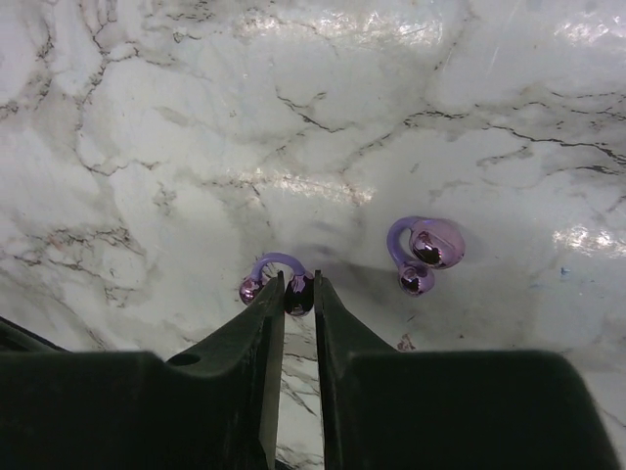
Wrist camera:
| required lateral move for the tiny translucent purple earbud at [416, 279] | right |
